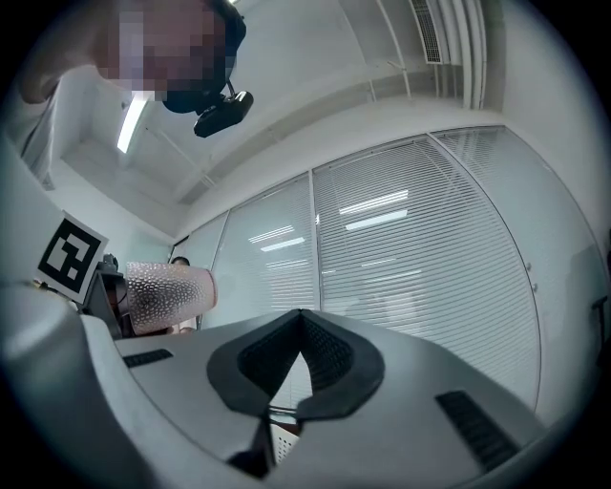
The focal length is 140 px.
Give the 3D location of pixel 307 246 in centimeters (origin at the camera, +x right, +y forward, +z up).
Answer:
(1.3, 89.2, -3.2)

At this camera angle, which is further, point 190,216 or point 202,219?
point 190,216

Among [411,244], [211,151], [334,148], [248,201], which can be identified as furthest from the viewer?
[211,151]

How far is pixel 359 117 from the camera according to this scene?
1377 mm

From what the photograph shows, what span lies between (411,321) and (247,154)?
9.562 ft

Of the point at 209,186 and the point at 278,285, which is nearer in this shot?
the point at 278,285

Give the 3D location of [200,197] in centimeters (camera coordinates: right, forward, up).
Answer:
(-238.2, 278.8, 101.2)

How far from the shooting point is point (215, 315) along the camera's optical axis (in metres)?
0.992

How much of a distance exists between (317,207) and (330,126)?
136.1cm

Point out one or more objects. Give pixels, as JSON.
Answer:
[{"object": "cup", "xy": [167, 297]}]

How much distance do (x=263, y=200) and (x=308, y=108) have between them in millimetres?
1554

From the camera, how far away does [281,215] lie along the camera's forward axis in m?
1.148

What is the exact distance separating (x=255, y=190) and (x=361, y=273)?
4.773 feet

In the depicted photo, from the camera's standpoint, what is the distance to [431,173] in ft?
2.320

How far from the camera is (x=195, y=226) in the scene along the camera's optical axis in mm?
2046

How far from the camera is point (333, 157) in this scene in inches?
46.14

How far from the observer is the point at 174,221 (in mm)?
2742

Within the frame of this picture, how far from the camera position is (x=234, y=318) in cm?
89.7
